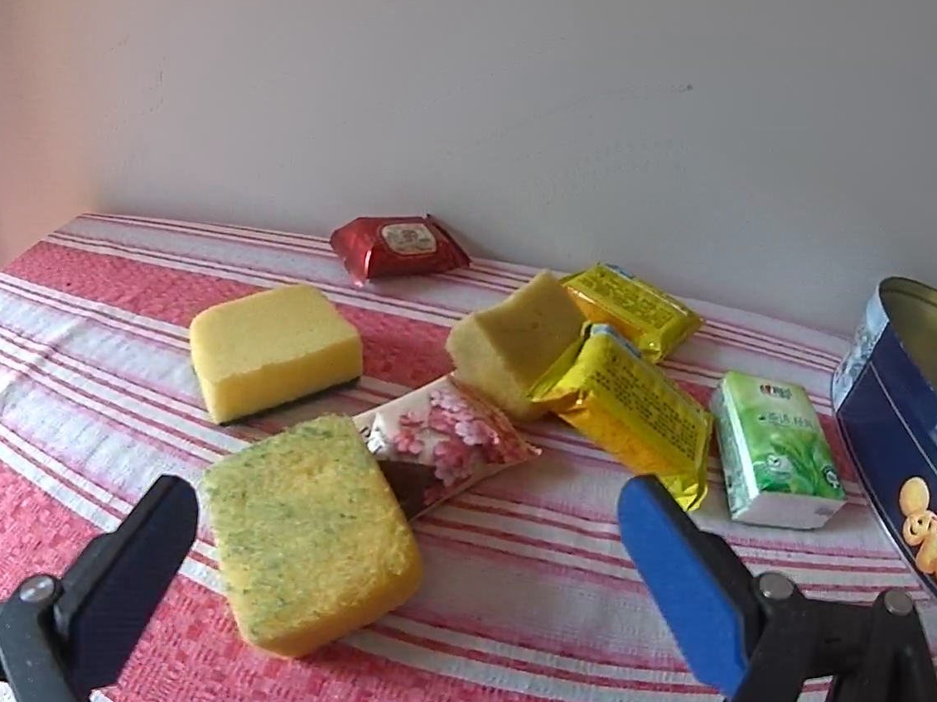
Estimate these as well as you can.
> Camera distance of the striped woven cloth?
11.9cm
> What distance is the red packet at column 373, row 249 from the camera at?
28.6cm
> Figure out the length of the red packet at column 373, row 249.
7.0cm
